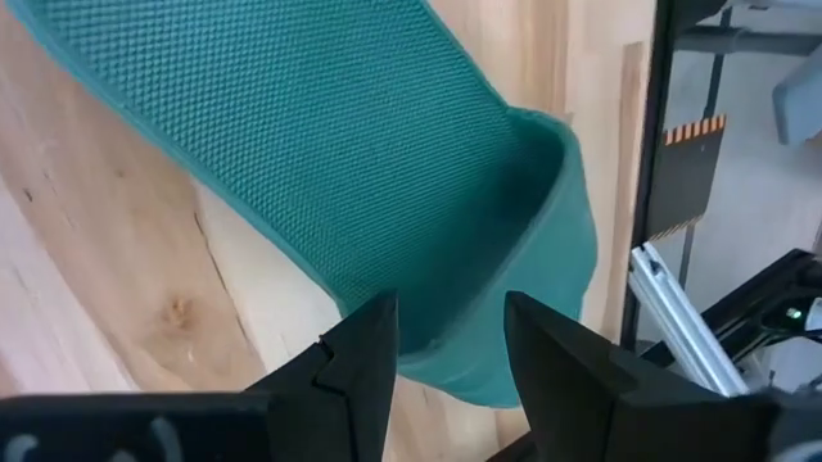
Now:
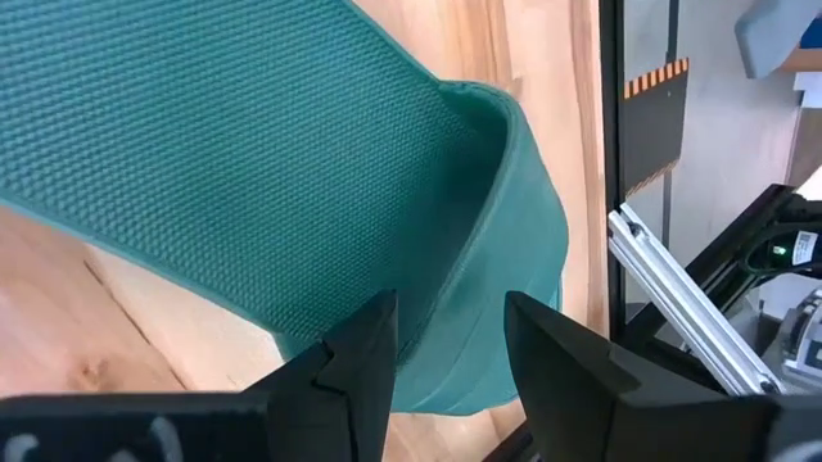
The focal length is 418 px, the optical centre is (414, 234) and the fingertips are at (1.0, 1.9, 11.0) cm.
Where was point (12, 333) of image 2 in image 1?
[129, 262]
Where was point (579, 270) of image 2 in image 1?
[598, 299]
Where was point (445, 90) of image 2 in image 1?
[511, 114]
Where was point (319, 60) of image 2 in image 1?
[415, 75]
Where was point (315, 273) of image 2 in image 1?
[376, 255]
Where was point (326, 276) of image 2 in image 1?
[385, 259]
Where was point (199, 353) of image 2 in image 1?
[266, 307]
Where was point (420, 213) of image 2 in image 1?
[473, 216]
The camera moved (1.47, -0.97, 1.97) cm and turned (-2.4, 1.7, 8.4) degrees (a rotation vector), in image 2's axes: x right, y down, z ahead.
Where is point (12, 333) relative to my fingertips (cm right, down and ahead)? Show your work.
Match in image 1: (129, 262)
Lens distortion: small
With the camera's turn undone = (129, 262) rotated by (2.4, -1.7, -8.4) degrees = (118, 288)
Disparity in x = 118 − 12 = 106 px
Pixels from centre = 118 − 414 = -296 px
Depth = (focal length × move right − pixels from centre × move ahead) / disparity = (418 × 1.47 − (-296) × 1.97) / 106 = (614.46 − (-583.12)) / 106 = 1197.58 / 106 = 11.3 cm
Right of the camera = (x − centre x) × depth / focal length = (12 − 414) × 11.3 / 418 = -10.9 cm
Down from the camera = (y − centre y) × depth / focal length = (333 − 234) × 11.3 / 418 = 2.7 cm
Offset = (right, down, depth) − fingertips = (-10.9, 2.7, 11.3) − (1.0, 1.9, 11.0) = (-11.9, 0.8, 0.3) cm
Would closing now pinch that exact spot? no
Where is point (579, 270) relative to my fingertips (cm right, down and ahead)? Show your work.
Match in image 1: (598, 299)
Lens distortion: small, but the parallax is too slight for a reliable depth
Depth by eye ≈ 26.6 cm
Right of the camera = (x − centre x) × depth / focal length = (579 − 414) × 26.6 / 418 = 10.5 cm
Down from the camera = (y − centre y) × depth / focal length = (270 − 234) × 26.6 / 418 = 2.3 cm
Offset = (right, down, depth) − fingertips = (10.5, 2.3, 26.6) − (1.0, 1.9, 11.0) = (9.5, 0.4, 15.6) cm
Would closing now pinch that exact spot? no
